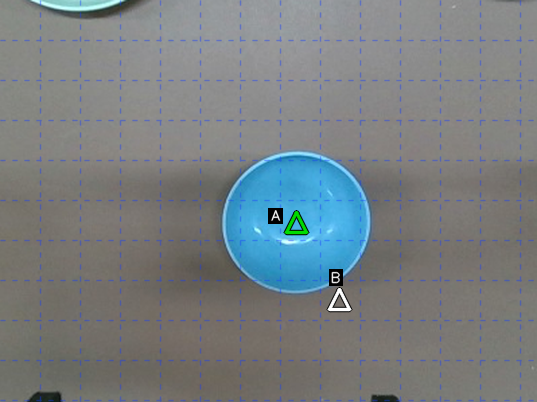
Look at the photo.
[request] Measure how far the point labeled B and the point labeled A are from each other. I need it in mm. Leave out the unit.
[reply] 99
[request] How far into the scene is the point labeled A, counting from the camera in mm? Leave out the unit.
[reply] 527
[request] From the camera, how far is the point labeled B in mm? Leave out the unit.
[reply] 554
